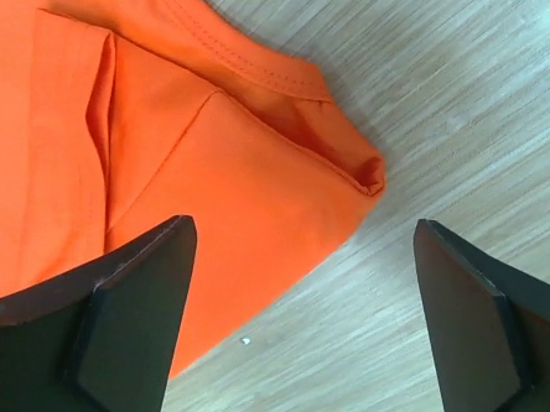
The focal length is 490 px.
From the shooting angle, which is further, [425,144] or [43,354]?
[425,144]

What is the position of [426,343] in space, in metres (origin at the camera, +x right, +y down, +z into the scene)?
(0.067, 0.060, 0.213)

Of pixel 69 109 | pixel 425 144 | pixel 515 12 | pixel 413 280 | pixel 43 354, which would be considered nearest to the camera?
pixel 43 354

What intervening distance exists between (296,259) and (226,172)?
50mm

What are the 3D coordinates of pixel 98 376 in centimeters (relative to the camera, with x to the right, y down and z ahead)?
(-3.1, 3.0, 9.0)

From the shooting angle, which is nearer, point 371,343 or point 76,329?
point 76,329

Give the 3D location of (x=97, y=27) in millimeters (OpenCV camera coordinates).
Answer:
(-77, -77, 210)

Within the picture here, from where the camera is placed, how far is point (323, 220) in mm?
205

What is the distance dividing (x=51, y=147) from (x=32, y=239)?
57 mm

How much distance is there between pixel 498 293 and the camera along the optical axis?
3.36 inches

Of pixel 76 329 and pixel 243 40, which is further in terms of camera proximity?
pixel 243 40

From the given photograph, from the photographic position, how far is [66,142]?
24.3 cm

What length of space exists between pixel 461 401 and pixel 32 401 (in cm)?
8.2

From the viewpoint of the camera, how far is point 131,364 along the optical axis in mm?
105

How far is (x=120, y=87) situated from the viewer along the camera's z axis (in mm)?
216

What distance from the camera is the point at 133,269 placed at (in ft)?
0.339

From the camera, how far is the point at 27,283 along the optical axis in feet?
0.928

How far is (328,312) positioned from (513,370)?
151 mm

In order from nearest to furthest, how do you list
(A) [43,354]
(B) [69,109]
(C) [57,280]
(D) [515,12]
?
(A) [43,354] < (C) [57,280] < (D) [515,12] < (B) [69,109]

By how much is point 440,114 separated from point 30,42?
192 mm

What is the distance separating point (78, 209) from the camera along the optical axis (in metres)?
0.256

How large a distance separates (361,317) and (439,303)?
0.101 metres

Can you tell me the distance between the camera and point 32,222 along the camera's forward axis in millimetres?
269
